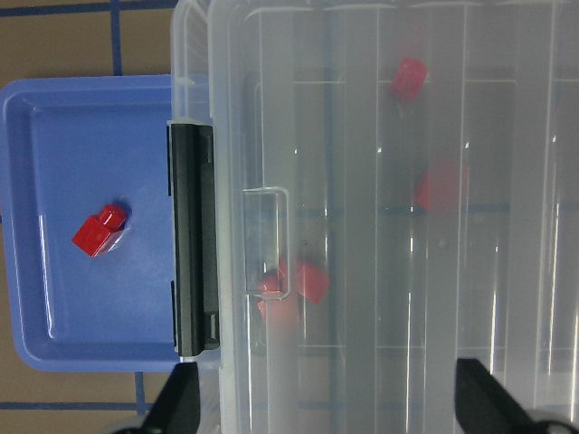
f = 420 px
Q: Need the farther of the spot at pixel x=204, y=196 and the spot at pixel x=124, y=34 from the camera.
A: spot at pixel x=124, y=34
Q: dist the spot at pixel x=194, y=325 to the spot at pixel x=124, y=34? In cm, please. A rough figure will do.
A: 34
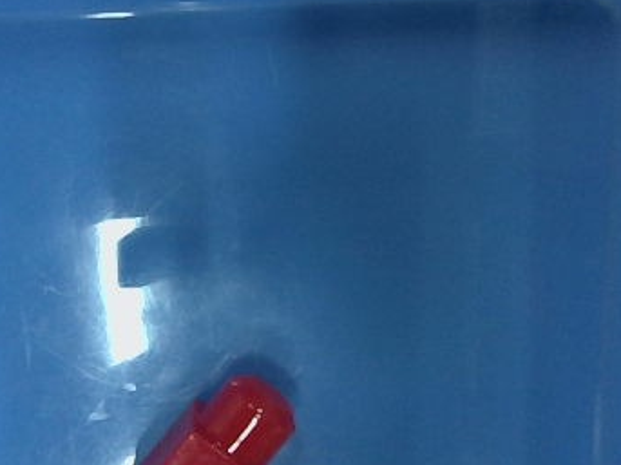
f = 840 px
Q: dist the spot at pixel x=238, y=123 to the spot at pixel x=442, y=359? In cm, please. A rough figure will do.
A: 10
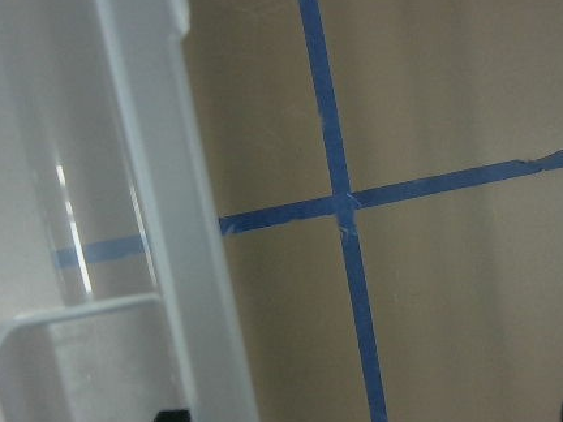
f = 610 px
Q: dist the spot at pixel x=219, y=149 to the spot at pixel x=383, y=295? In cm, please. A rough figure will do.
A: 12
